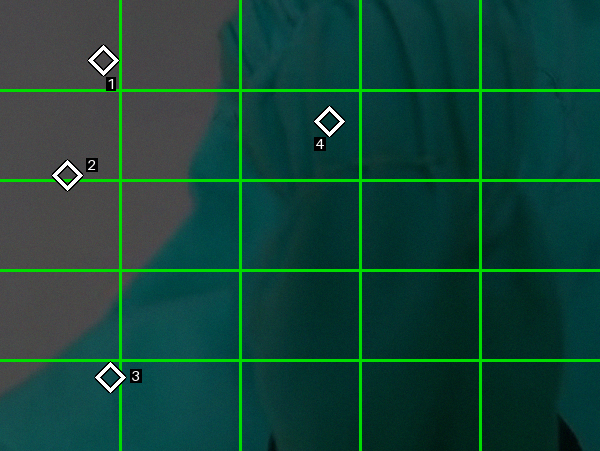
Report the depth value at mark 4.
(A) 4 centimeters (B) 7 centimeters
(B) 7 centimeters

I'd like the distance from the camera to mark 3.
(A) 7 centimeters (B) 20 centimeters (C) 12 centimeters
(C) 12 centimeters

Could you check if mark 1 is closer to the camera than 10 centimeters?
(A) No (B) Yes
(A) No

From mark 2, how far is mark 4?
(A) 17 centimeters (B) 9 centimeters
(A) 17 centimeters

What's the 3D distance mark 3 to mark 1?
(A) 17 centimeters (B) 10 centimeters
(A) 17 centimeters

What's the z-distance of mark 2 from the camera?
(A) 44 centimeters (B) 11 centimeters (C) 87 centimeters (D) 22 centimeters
(D) 22 centimeters

